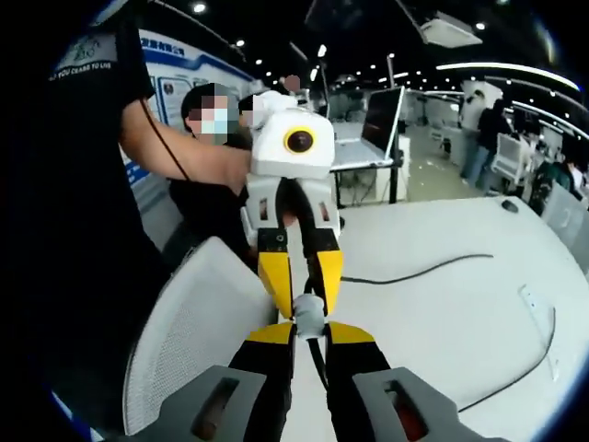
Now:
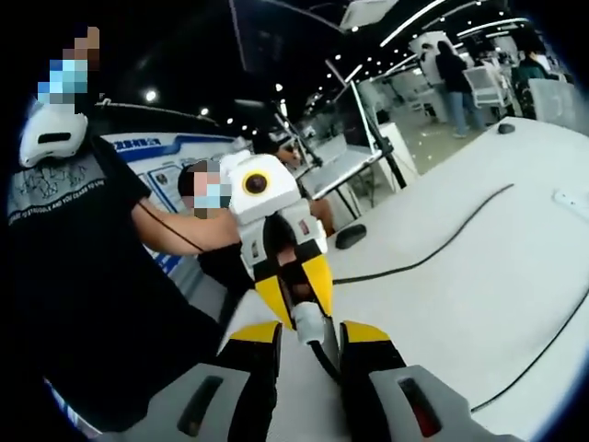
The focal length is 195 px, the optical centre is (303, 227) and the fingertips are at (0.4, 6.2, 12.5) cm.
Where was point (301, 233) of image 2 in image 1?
[320, 216]
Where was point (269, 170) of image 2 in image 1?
[318, 134]
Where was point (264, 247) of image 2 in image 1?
[276, 212]
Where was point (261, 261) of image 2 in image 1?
[271, 228]
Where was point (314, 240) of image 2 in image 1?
[332, 231]
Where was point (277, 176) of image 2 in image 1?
[323, 144]
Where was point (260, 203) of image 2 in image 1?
[289, 162]
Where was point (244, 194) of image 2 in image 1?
[280, 145]
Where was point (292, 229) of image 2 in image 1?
[310, 207]
